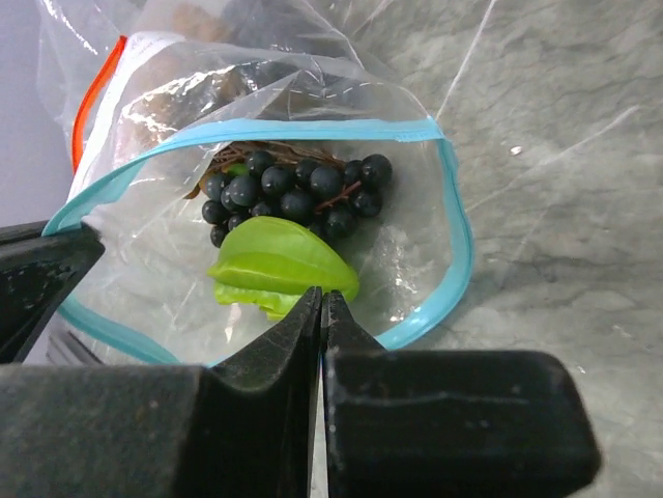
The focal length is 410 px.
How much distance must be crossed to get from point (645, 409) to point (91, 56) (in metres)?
0.55

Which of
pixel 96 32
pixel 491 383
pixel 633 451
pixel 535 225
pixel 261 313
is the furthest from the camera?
pixel 96 32

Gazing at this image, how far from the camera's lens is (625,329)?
0.15 meters

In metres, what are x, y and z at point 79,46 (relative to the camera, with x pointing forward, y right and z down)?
(0.436, -0.282, -0.216)

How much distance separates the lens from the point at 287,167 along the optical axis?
0.757 ft

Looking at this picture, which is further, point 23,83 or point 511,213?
point 23,83

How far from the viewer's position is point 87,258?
0.15 metres

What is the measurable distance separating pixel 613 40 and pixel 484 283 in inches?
4.46

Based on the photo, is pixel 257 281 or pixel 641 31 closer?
pixel 641 31

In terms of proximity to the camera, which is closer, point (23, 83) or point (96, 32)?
point (96, 32)

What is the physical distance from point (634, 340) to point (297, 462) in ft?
0.47

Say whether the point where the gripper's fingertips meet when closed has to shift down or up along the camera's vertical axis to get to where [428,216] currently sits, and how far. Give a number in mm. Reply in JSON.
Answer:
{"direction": "up", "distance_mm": 33}

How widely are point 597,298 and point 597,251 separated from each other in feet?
0.06

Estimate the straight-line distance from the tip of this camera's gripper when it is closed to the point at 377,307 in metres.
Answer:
0.09

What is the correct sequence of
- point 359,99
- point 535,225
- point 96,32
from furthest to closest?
point 96,32, point 359,99, point 535,225

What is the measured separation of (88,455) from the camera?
2.9 cm

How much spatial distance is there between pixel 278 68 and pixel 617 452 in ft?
0.88

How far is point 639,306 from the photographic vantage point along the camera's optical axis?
0.491 ft

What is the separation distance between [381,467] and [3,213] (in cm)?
80.9

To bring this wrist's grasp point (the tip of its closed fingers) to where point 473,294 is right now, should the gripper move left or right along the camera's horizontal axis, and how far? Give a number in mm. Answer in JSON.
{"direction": "right", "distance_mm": 67}

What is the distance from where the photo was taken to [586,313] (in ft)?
0.53

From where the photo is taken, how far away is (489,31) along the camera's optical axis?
20.1 cm

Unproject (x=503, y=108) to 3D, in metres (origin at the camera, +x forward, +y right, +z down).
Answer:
(0.192, 0.078, -0.065)

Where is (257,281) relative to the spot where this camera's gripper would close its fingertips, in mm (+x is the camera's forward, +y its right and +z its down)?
(68, -41, 2)

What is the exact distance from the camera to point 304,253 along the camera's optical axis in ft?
0.69

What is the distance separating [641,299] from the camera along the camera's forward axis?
0.15 meters

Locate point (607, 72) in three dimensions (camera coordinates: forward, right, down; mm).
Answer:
(164, 109, -71)
